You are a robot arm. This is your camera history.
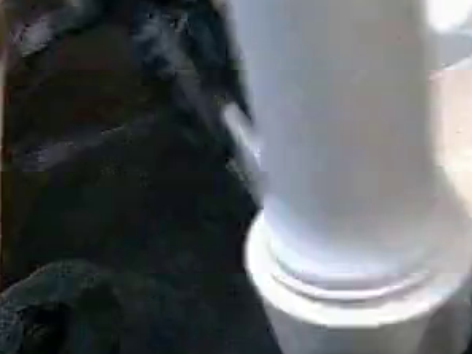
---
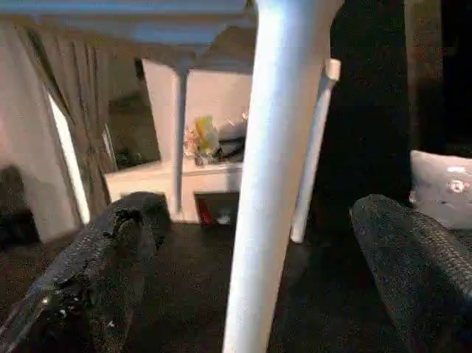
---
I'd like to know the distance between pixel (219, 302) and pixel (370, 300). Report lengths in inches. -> 9.4
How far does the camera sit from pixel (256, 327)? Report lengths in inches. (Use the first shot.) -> 7.2
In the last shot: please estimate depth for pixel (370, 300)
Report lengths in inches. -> 17.0
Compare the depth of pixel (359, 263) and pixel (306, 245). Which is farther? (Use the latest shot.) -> pixel (306, 245)
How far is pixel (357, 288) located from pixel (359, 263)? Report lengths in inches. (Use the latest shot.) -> 3.3
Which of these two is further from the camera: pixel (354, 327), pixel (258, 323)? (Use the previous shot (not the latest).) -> pixel (258, 323)
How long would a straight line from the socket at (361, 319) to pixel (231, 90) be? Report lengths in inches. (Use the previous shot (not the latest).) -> 4.6
